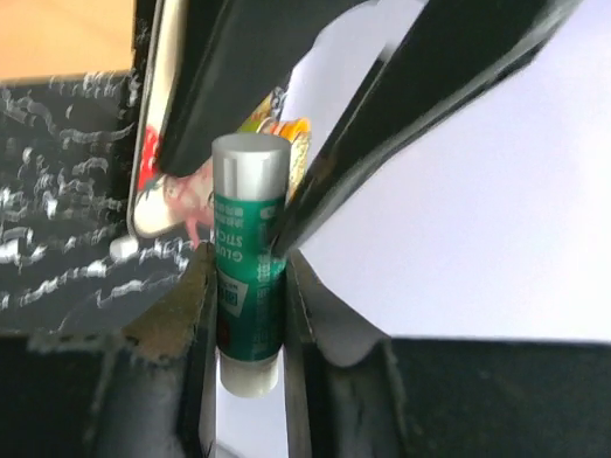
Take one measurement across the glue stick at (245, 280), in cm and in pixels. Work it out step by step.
Actual span ≈ 7.2 cm
Endpoints: (241, 396), (252, 132)
Span in the image = √((252 − 241)² + (396 − 132)²) = 264 px
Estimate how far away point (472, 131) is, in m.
0.638
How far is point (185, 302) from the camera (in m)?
0.090
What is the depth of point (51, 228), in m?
0.399
